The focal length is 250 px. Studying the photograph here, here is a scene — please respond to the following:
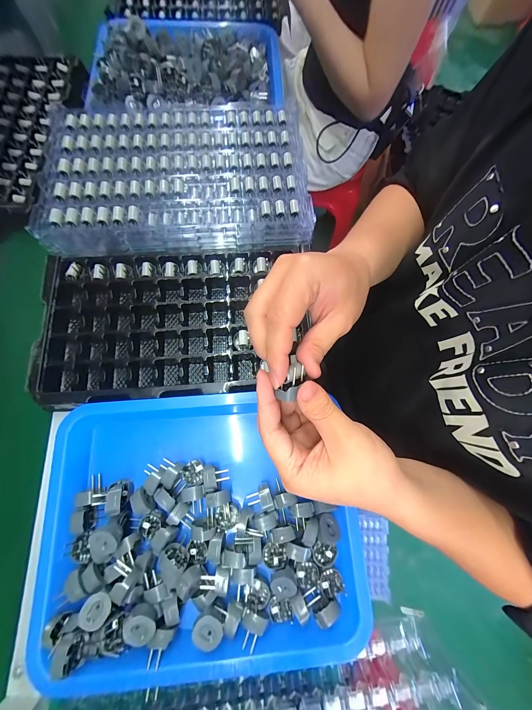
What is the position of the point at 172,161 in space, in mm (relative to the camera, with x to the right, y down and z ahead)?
(-133, -275, 355)

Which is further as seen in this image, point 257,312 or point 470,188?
point 470,188

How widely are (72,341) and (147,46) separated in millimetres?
478

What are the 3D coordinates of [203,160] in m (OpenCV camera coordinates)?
(-0.089, -0.278, 0.356)

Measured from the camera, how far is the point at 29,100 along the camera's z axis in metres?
0.44

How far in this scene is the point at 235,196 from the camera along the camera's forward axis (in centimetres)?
34.6

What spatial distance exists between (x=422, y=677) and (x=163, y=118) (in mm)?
721

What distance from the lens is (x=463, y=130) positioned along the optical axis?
247 mm

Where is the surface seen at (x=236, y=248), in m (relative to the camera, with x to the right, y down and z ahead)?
(-0.043, -0.152, 0.355)

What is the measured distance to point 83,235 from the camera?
332mm

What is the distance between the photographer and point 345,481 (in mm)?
180

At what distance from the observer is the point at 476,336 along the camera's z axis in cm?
22.6

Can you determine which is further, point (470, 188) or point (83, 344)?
point (83, 344)

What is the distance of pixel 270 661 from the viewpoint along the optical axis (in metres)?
0.24

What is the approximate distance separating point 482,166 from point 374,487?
0.914 feet

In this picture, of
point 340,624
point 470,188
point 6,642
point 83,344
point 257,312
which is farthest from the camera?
point 6,642

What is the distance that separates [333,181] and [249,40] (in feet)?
1.14

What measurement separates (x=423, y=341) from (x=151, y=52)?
59.7 centimetres

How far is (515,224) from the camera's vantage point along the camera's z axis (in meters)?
0.19

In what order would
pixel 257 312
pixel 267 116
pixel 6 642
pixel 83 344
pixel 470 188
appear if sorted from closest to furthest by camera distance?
pixel 257 312 → pixel 470 188 → pixel 83 344 → pixel 267 116 → pixel 6 642

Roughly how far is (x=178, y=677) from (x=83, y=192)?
55.6cm

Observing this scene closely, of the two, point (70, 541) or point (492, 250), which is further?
point (70, 541)

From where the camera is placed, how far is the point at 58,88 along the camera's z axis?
44.7 centimetres
